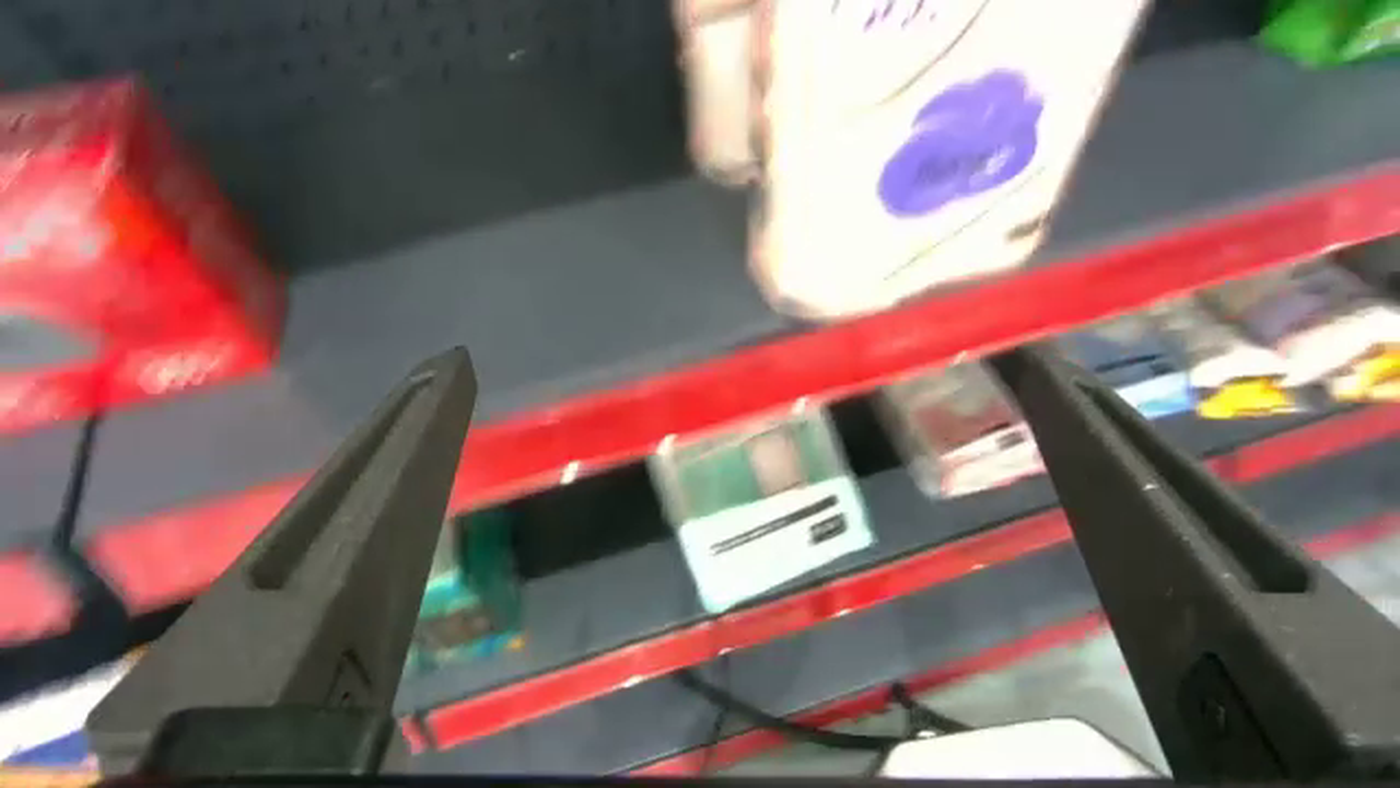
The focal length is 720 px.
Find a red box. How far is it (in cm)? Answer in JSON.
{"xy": [134, 270], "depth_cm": 30.1}
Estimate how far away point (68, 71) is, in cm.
42.9
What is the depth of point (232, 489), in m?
0.323
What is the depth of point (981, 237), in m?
0.350
